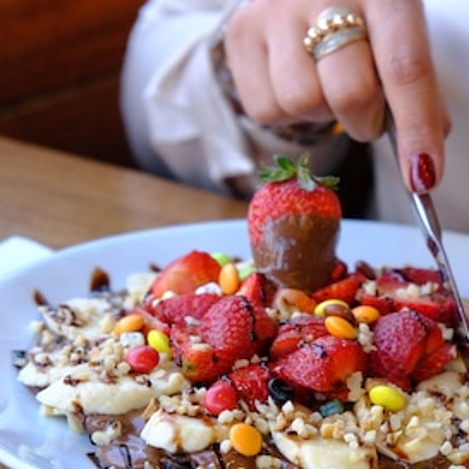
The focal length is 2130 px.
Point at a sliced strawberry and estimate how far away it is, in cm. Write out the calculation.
Location: (222, 337)
Opposite edges: (177, 361), (267, 313)
Apparent size = √((267 - 177)² + (361 - 313)²) = 102 px
Real size ≈ 3.2 cm
Distance = focal length · real size / apparent size = 2130 · 3.2 / 102 = 66.8 cm
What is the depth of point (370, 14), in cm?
82.4
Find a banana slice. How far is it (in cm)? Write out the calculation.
Location: (107, 392)
Opposite edges: (36, 399), (184, 383)
Apparent size = √((184 - 36)² + (399 - 383)²) = 149 px
Real size ≈ 4.7 cm
Distance = focal length · real size / apparent size = 2130 · 4.7 / 149 = 67.2 cm
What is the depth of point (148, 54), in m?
1.019
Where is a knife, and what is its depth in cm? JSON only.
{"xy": [449, 279], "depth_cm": 72.9}
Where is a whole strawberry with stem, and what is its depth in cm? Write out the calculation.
Location: (294, 224)
Opposite edges: (289, 158), (299, 287)
Apparent size = √((299 - 289)² + (287 - 158)²) = 129 px
Real size ≈ 4.4 cm
Distance = focal length · real size / apparent size = 2130 · 4.4 / 129 = 72.7 cm
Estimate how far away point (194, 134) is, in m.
0.963
